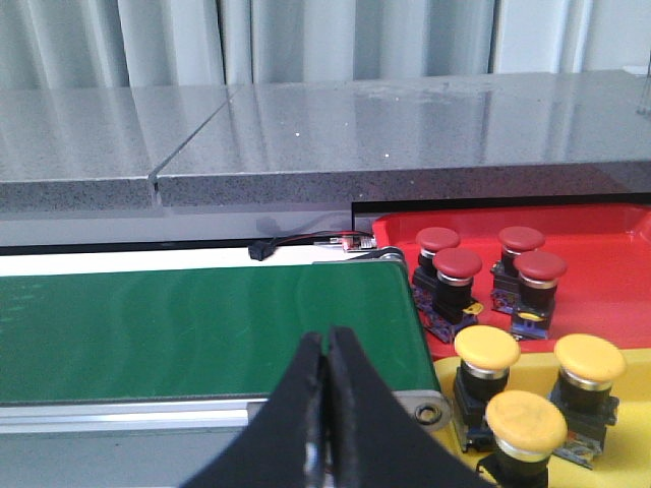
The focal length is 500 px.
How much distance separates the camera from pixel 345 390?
0.280 feet

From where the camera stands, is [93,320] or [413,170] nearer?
[93,320]

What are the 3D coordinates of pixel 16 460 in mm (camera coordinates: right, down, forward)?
(-189, 141, 311)

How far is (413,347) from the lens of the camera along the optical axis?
0.320 metres

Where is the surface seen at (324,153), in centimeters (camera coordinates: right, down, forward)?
(0.3, -9.8, 61.6)

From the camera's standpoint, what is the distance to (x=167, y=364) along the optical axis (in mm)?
314

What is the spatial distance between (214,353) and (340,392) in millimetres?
252

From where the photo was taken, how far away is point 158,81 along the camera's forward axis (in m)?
1.194

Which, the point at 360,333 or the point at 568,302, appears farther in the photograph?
the point at 568,302

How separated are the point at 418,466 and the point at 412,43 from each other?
1212 mm

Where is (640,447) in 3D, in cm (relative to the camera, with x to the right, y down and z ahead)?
(20.4, 13.8, 32.3)

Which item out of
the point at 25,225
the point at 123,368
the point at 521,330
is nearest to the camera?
the point at 123,368

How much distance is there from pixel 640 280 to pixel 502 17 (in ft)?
2.655

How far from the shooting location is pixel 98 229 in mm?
606

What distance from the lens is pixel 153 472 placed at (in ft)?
1.050

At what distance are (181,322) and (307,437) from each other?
30.0cm

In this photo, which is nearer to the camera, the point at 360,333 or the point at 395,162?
the point at 360,333

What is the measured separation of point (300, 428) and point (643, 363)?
36.7cm

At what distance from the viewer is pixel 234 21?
3.623 feet

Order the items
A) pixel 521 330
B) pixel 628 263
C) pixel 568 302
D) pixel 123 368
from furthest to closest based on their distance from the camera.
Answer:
1. pixel 628 263
2. pixel 568 302
3. pixel 521 330
4. pixel 123 368

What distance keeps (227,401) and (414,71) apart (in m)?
1.053

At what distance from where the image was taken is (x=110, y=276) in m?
0.417

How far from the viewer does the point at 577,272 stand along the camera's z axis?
0.516m
